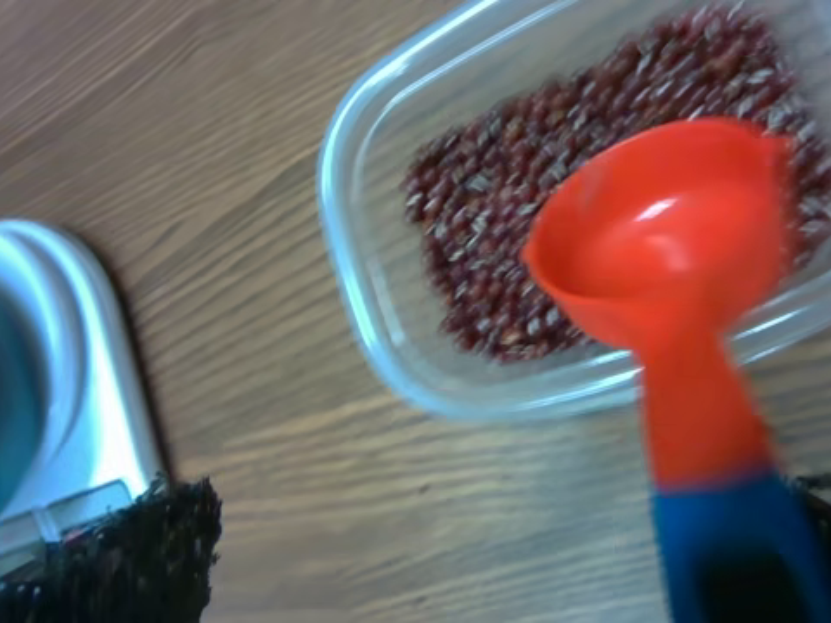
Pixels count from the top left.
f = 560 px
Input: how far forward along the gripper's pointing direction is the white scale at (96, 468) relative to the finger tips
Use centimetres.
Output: Looks like 15.4 centimetres.
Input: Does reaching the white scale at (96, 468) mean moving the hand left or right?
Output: Left!
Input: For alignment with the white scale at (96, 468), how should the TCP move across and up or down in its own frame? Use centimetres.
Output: Move 20.9 centimetres to the left and 12.4 centimetres down.
